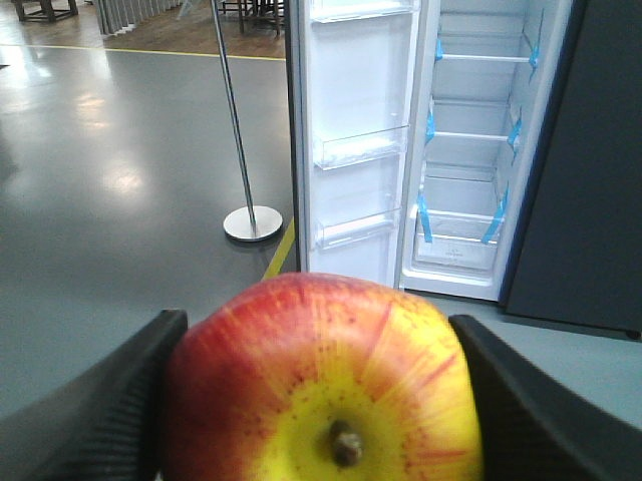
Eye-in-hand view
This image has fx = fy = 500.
**Camera-to-point 304,66 range (m)? Just the number.**
1.21

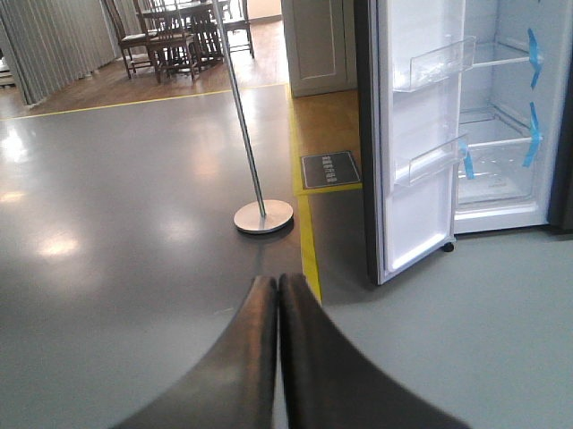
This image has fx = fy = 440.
**Camera-to-door seen at 421,134 range (m)? Just the number.**
1.28

